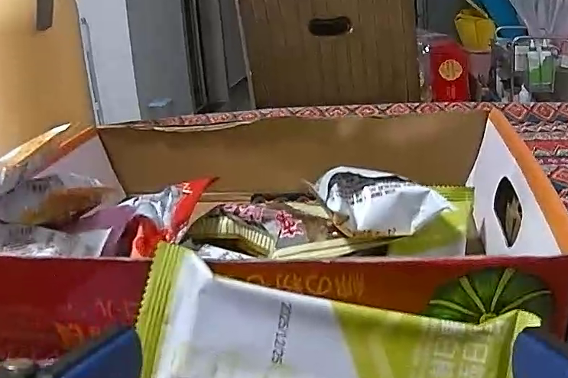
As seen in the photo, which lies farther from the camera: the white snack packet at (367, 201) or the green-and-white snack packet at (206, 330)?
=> white snack packet
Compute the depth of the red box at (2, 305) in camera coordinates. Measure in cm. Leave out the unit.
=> 24.5
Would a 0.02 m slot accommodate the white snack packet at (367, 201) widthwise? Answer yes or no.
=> No
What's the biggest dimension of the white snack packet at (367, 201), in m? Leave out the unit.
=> 0.061
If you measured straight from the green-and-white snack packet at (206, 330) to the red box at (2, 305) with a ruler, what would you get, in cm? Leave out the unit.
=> 12.4
